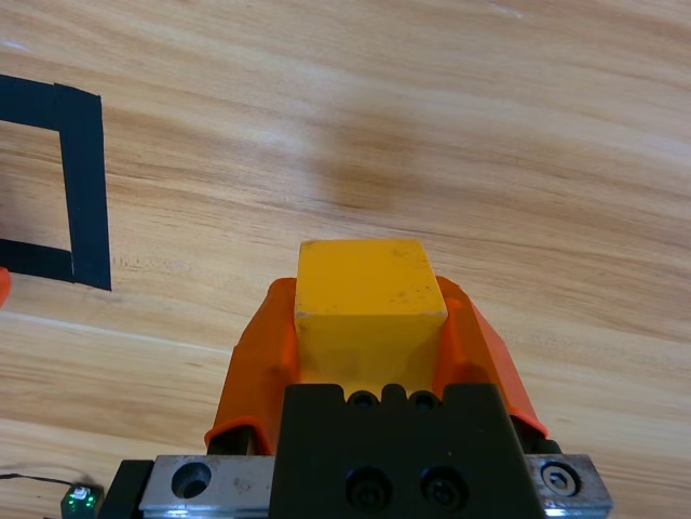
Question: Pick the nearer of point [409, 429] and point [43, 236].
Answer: point [409, 429]

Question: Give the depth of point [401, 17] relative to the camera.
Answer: 16.7 cm

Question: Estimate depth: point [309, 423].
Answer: 7.6 cm

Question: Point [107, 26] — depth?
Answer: 17.1 cm

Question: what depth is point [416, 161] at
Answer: 19.4 cm

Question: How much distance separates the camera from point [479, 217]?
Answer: 20.7 cm

